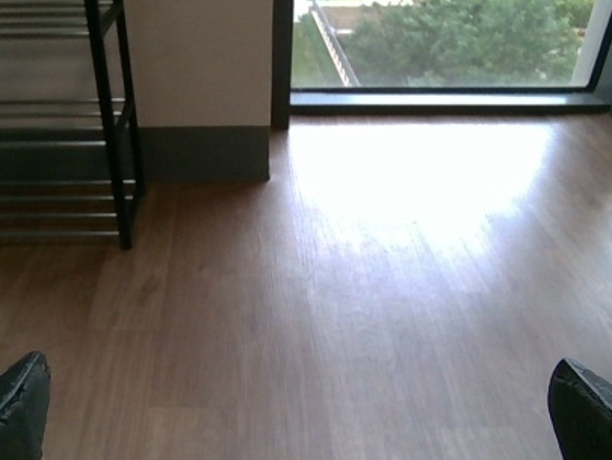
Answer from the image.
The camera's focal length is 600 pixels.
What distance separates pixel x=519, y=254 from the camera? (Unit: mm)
1046
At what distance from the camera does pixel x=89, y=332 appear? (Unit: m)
0.818
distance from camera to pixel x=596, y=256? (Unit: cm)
105.7
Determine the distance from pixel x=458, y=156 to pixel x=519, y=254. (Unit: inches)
14.9
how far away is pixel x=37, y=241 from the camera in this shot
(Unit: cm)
99.2
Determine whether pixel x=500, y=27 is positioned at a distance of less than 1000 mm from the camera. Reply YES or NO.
NO.
